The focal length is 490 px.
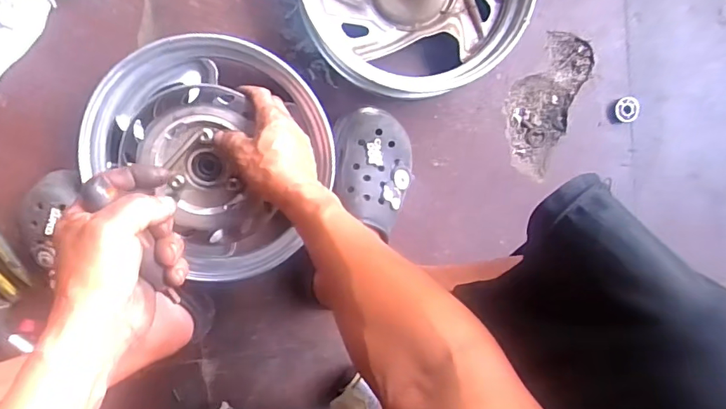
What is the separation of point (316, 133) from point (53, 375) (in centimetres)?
34.3

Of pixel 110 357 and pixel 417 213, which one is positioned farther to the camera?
pixel 417 213

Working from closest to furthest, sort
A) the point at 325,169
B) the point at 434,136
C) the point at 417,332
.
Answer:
1. the point at 417,332
2. the point at 325,169
3. the point at 434,136

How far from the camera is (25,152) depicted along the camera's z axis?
0.572 metres

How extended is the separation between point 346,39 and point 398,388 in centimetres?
41.4

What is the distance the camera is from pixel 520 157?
64.4cm

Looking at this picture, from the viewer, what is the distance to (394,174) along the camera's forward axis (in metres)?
0.561

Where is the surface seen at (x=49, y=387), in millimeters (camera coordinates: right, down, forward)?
(-178, 104, 278)

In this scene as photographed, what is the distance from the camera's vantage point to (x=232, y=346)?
0.614 meters

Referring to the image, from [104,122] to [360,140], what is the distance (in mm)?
275

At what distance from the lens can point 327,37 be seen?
56.5 centimetres

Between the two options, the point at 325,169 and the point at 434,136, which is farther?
the point at 434,136

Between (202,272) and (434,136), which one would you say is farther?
(434,136)

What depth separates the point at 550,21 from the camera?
63.2 centimetres

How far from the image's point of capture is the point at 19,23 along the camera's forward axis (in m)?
0.547

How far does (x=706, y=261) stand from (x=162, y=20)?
80.0 cm

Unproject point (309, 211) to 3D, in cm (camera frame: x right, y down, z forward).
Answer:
(-4.5, 0.6, 40.7)

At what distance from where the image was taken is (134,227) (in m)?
0.323

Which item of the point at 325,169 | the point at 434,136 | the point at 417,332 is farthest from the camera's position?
the point at 434,136

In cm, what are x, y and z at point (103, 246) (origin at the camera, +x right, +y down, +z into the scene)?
(-16.2, 2.6, 30.7)

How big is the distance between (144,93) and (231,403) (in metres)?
0.397

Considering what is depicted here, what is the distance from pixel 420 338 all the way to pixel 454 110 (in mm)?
401

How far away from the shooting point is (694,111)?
0.676 metres
